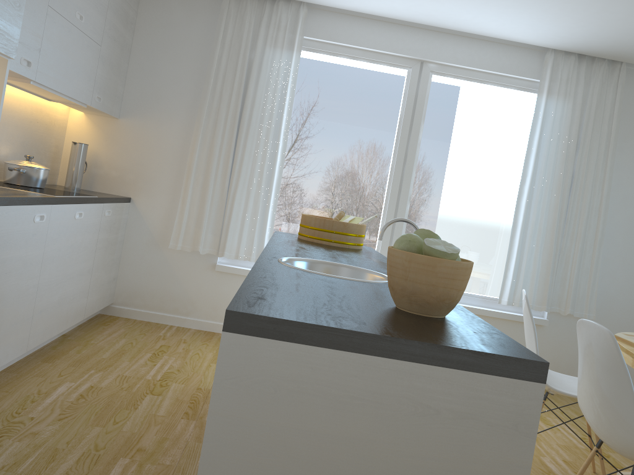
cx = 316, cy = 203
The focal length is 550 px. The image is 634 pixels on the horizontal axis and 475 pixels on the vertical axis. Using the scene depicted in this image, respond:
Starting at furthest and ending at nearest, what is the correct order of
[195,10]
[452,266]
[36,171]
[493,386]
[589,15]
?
[195,10] → [589,15] → [36,171] → [452,266] → [493,386]

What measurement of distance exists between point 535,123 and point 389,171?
1246 mm

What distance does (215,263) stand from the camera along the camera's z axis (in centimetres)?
439

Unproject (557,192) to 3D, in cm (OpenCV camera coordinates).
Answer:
(193, -9, 440)

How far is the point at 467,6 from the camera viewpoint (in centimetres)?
385

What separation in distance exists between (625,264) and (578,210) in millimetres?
629

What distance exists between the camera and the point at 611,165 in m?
4.44

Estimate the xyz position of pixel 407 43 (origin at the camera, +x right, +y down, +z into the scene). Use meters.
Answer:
(0.73, -1.29, 4.44)

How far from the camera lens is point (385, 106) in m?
4.52

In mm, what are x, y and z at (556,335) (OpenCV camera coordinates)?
(1967, 1091, 4505)

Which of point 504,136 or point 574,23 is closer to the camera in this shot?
point 574,23

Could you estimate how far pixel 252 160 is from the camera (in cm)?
431

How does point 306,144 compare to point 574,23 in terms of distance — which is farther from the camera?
point 306,144

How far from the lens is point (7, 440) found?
222 centimetres

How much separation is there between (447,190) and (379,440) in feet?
12.2

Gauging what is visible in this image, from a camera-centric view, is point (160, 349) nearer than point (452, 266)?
No

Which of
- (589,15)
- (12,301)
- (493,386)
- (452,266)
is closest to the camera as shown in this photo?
(493,386)

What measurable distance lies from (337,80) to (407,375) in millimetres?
3754

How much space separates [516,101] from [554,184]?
2.49 ft

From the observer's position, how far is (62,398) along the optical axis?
8.84 feet

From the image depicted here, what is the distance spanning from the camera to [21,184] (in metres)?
3.38

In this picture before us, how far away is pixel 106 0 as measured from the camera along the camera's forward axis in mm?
3701

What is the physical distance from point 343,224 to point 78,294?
1.88 metres
